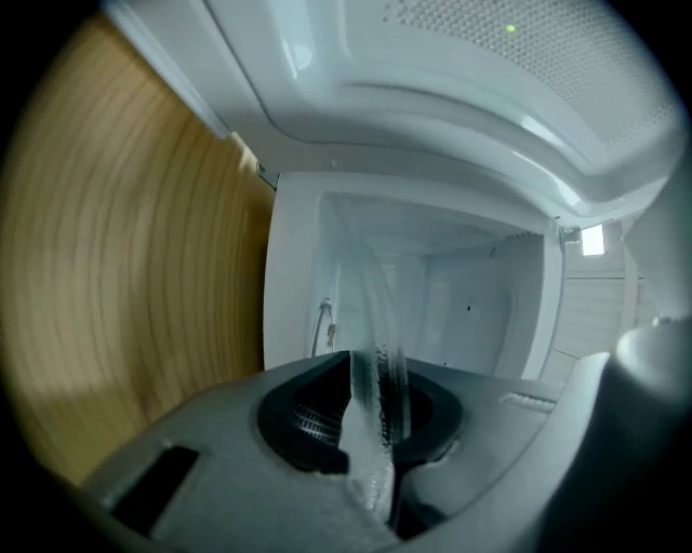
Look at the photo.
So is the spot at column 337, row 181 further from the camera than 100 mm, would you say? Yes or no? No
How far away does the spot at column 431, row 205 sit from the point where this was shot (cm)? Its depth is about 7.7 cm.
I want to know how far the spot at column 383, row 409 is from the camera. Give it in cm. 7.6 cm or so.
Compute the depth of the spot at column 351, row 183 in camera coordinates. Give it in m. The depth is 0.077 m.
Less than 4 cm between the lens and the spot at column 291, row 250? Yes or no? No
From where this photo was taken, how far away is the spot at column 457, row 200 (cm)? Its depth is about 7.5 cm.
